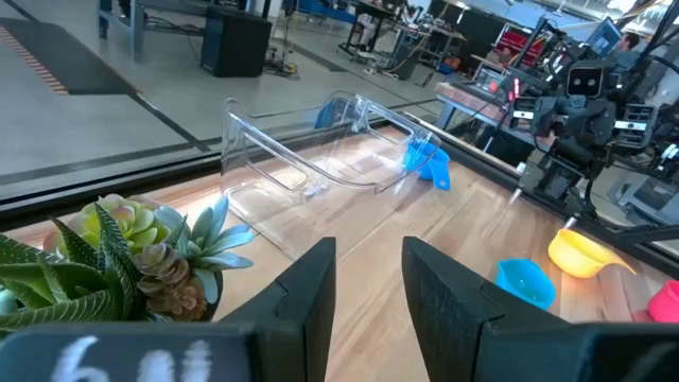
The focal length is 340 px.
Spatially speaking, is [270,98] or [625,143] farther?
[270,98]

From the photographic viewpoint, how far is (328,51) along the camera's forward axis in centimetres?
433.5

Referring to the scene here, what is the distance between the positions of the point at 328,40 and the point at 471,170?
4487 mm

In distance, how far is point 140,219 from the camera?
0.655ft

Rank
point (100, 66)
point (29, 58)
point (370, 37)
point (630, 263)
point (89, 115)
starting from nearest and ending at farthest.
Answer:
point (630, 263), point (89, 115), point (29, 58), point (100, 66), point (370, 37)

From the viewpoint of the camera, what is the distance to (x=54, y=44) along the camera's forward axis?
8.653 ft

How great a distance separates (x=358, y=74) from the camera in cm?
417.0

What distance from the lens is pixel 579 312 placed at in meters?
0.418

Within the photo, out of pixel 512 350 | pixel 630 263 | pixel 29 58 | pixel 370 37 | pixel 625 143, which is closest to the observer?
pixel 512 350

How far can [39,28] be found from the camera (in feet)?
9.230

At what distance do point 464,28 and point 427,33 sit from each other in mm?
445

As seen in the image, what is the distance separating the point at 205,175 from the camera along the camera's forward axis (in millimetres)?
404

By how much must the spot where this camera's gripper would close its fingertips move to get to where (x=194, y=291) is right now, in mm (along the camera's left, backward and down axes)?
(82, -57, 28)

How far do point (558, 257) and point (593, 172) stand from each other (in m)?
0.233

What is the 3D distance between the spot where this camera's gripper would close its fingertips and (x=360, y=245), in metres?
0.281

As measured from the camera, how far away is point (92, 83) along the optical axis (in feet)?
7.591

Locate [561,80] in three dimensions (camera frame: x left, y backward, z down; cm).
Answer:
(-34.5, -53.4, -17.9)

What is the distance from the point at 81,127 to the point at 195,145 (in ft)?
1.952

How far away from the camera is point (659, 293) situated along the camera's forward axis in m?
0.458

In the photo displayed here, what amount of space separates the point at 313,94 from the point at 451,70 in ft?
6.480

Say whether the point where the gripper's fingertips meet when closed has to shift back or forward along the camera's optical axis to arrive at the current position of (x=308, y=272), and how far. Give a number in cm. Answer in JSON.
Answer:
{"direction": "back", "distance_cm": 3.1}

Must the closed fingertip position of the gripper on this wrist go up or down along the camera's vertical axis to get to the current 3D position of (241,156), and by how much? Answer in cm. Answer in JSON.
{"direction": "up", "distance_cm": 5.5}

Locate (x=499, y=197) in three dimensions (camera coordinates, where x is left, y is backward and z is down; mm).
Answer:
(-299, -651, 7)

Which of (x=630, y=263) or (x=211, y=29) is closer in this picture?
(x=630, y=263)

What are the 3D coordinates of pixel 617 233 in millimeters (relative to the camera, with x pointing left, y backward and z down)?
(-515, -634, 74)

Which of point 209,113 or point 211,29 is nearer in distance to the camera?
point 209,113

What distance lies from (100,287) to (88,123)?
228.0 centimetres
